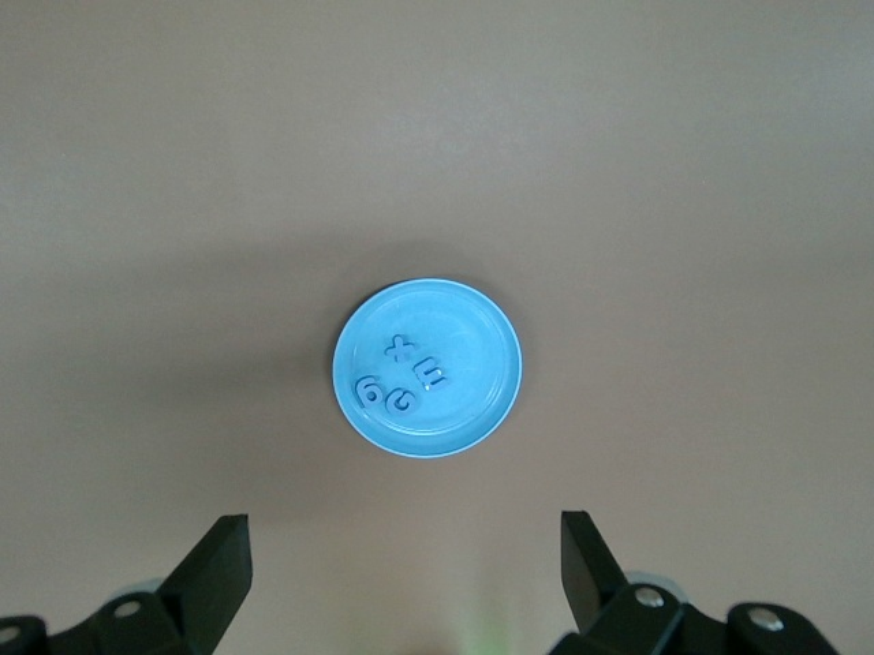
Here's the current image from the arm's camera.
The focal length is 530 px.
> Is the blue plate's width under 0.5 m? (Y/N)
Y.
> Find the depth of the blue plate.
0.563 m.
